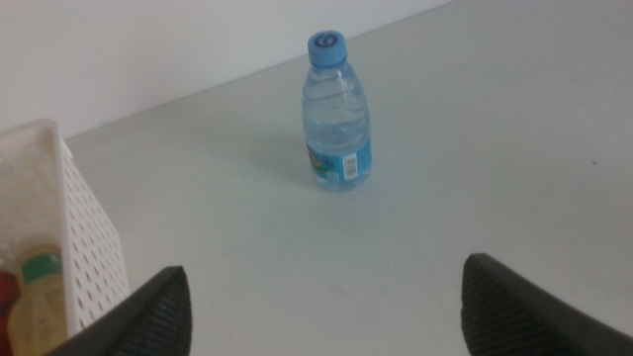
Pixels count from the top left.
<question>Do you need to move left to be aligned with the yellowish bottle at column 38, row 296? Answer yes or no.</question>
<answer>Yes</answer>
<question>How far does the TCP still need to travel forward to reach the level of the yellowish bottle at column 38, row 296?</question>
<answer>20.6 cm</answer>
